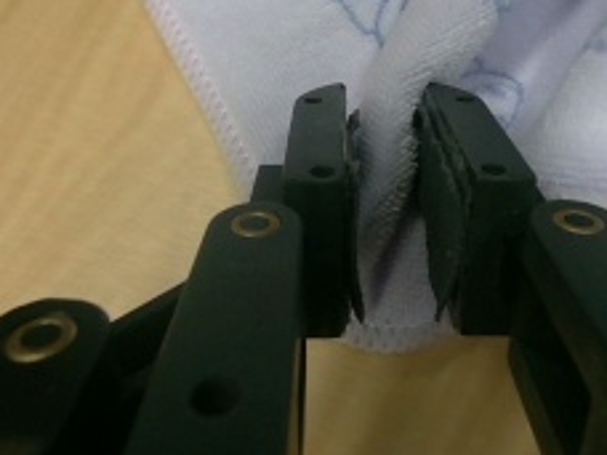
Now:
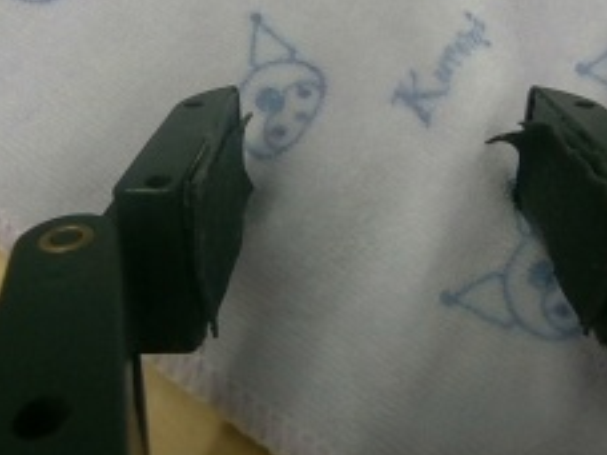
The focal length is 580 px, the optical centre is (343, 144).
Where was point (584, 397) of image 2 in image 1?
out of view
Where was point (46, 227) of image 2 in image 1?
on the gripper
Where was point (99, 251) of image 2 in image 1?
on the gripper
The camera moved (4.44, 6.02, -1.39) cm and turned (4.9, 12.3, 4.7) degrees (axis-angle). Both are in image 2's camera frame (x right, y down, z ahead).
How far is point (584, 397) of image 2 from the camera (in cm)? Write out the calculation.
Match in image 1: out of view, so can't triangulate
Estimated depth ≈ 8.6 cm
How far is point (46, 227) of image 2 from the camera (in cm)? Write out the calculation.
Match in image 1: it moves with the camera, so can't triangulate
Estimated depth ≈ 7.1 cm
